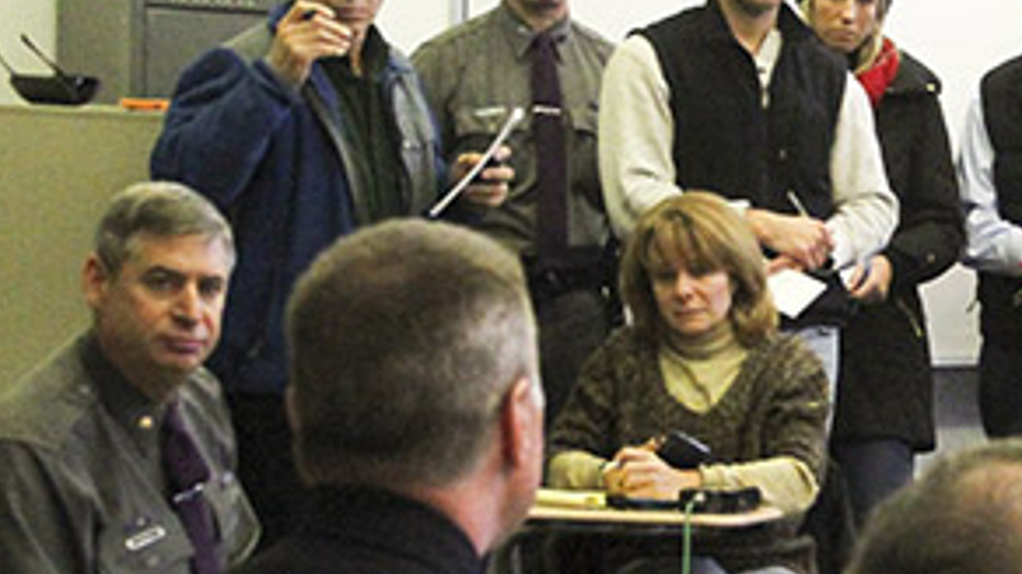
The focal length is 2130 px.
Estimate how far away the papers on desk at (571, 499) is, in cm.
334.2
